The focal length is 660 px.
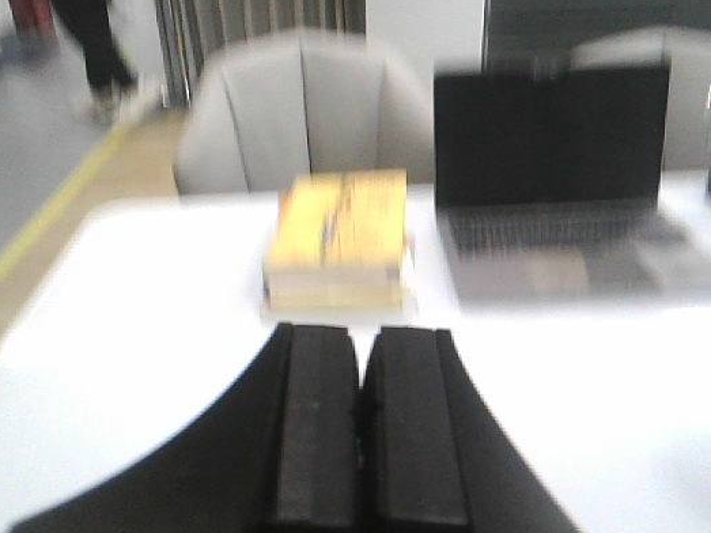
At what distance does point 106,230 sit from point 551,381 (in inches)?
24.21

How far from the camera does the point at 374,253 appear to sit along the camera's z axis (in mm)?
697

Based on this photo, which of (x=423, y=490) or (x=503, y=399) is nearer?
(x=423, y=490)

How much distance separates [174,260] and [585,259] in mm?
499

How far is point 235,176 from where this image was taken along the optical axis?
1.18 metres

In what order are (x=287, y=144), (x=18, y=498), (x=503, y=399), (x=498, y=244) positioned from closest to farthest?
1. (x=18, y=498)
2. (x=503, y=399)
3. (x=498, y=244)
4. (x=287, y=144)

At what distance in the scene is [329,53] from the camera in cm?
120.4

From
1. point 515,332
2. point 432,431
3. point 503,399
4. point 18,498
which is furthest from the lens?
point 515,332

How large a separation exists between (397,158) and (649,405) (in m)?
0.69

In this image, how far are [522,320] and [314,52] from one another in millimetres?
723

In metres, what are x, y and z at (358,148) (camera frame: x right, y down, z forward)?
(0.005, -0.220, 1.236)

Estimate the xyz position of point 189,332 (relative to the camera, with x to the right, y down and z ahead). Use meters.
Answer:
(-0.174, 0.069, 0.712)

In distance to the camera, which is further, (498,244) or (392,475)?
(498,244)

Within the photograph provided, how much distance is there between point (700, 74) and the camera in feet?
3.45

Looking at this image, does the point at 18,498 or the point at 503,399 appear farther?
the point at 503,399

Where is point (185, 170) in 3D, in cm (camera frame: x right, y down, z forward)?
(-28.3, -16.0, 110.7)

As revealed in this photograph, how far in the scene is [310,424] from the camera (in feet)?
0.29

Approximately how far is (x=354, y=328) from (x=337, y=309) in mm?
31

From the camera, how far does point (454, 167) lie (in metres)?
0.86

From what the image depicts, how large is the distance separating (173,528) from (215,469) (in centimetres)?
1.1

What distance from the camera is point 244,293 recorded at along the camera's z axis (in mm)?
770

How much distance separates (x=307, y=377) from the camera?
99 millimetres

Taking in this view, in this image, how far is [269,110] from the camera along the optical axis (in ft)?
3.93
